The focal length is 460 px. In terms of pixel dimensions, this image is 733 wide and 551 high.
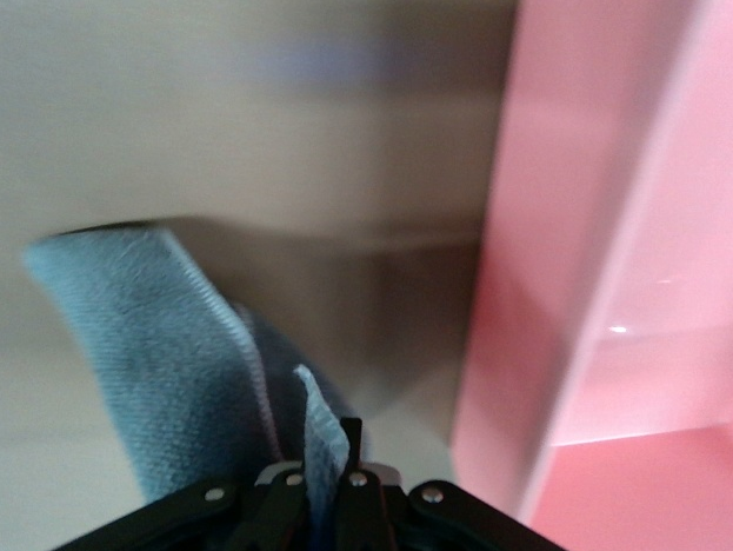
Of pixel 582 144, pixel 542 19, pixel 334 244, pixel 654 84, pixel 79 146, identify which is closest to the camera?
pixel 654 84

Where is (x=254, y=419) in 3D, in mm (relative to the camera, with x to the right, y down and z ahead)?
(-37, 48, 151)

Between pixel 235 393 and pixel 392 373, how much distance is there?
0.426 ft

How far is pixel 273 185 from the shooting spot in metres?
0.198

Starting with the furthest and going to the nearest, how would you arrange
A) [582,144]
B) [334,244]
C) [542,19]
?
1. [334,244]
2. [542,19]
3. [582,144]

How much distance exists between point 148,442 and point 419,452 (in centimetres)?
21.0

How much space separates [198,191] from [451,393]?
0.190m

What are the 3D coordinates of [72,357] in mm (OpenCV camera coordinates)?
(-151, 42, 233)

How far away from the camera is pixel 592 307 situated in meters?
0.130

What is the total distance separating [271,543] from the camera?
8.7cm

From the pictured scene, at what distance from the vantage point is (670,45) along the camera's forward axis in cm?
9.6

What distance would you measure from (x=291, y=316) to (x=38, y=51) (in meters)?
0.147

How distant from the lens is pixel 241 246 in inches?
8.35

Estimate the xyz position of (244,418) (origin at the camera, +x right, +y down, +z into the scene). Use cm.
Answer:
(-4.1, 4.8, 15.1)

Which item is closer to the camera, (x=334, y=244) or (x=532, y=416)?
(x=532, y=416)

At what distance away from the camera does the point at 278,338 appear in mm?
238

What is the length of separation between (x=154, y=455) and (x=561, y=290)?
5.59 inches

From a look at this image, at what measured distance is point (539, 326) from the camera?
16.5 cm

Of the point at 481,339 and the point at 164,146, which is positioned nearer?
the point at 164,146

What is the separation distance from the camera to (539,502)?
0.299 meters

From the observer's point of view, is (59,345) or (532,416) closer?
(532,416)

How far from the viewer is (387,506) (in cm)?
11.2

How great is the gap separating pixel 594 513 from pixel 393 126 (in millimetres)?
276
